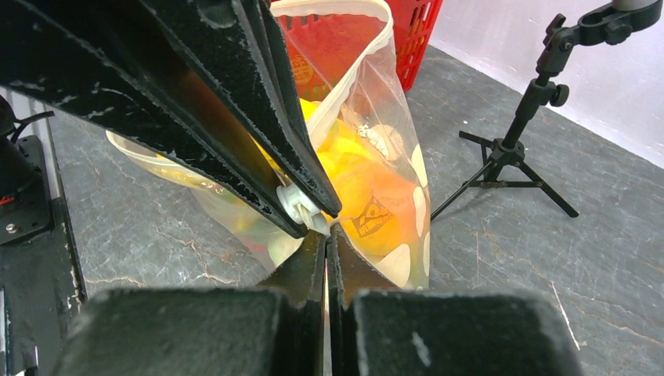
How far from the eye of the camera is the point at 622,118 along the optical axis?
0.51 metres

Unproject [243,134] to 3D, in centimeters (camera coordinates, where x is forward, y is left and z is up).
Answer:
(10.8, 2.8, 1.8)

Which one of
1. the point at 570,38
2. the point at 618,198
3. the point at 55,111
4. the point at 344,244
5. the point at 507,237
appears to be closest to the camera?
the point at 344,244

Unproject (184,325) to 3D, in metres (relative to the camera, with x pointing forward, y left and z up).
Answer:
(0.032, 0.014, -0.013)

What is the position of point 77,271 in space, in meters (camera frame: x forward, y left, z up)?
(0.363, 0.274, -0.089)

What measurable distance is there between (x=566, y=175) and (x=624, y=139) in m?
0.15

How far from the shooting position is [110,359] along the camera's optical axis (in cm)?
3.0

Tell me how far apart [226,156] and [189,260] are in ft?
1.03

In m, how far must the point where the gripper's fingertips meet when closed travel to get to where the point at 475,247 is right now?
0.29

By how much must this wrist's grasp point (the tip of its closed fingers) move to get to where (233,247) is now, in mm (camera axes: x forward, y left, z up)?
(232, 107, -49)

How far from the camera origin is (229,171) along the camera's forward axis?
99mm

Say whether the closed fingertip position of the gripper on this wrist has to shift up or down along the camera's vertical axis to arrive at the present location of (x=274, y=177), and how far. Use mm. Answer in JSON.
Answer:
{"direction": "up", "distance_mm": 21}

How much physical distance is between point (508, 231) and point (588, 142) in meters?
0.24

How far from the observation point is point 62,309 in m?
0.33

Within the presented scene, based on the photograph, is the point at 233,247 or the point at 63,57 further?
the point at 233,247

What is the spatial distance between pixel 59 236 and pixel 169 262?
14.2 cm

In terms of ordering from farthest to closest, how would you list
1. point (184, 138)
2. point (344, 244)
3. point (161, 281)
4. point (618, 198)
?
point (618, 198) > point (161, 281) > point (344, 244) > point (184, 138)

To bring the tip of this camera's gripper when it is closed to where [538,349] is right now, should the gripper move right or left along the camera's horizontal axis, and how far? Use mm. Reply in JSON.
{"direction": "right", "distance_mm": 20}

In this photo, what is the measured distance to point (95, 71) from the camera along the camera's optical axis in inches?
2.76

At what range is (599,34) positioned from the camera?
282 millimetres

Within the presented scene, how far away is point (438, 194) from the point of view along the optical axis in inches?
17.21

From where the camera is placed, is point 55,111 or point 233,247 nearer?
point 233,247

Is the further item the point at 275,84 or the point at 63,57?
the point at 275,84

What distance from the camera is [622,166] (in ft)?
1.56

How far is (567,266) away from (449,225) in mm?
131

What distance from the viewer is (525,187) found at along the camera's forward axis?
16.30 inches

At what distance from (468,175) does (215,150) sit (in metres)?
0.43
